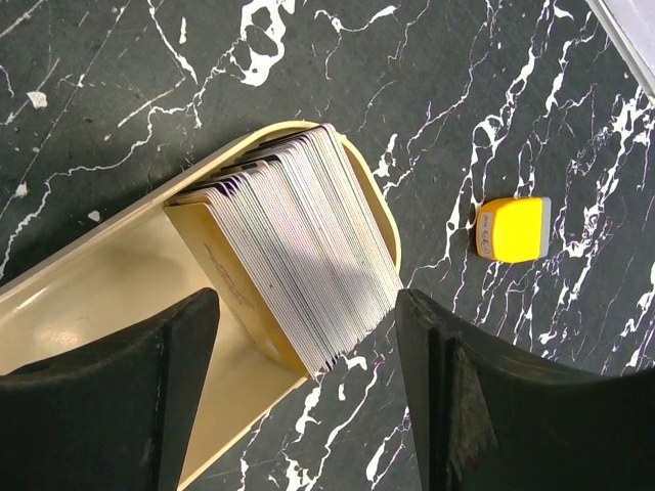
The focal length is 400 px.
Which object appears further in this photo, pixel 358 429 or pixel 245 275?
pixel 358 429

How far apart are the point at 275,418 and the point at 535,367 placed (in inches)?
7.26

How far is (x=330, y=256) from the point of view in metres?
0.16

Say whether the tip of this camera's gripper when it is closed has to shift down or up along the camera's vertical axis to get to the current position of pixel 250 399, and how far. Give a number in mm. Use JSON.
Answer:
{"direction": "down", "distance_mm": 51}

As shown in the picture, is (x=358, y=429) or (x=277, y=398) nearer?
(x=277, y=398)

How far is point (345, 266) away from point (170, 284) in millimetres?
84

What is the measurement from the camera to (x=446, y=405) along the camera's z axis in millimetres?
93

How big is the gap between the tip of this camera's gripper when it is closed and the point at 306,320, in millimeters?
13

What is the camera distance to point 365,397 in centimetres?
25.5

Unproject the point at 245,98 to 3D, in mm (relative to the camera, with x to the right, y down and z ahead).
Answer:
(-40, -72, 191)

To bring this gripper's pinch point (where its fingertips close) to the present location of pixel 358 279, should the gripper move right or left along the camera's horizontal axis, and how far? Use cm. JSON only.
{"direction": "right", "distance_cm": 2.1}

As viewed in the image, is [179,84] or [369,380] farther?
[369,380]

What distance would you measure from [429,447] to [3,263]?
0.17 metres

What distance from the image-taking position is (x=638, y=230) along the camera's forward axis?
1.228 ft

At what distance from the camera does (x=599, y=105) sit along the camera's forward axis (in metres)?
0.32

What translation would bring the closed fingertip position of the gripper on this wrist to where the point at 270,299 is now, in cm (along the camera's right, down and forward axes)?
(-1.3, 0.2, -0.1)

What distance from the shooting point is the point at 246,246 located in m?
0.14

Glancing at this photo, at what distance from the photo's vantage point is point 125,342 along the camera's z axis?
0.09 meters

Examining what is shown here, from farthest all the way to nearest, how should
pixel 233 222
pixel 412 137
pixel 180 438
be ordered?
pixel 412 137 → pixel 233 222 → pixel 180 438

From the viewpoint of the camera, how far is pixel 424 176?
24.8 cm

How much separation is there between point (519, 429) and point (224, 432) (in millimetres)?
143

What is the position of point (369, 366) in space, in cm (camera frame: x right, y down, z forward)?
(2.6, 7.4, 25.3)

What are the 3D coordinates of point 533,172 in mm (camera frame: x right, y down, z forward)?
(151, -57, 294)

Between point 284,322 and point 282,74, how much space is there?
0.12m

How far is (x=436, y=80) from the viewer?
0.789ft

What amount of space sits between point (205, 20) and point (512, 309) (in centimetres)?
27.8

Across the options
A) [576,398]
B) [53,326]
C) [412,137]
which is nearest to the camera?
[576,398]
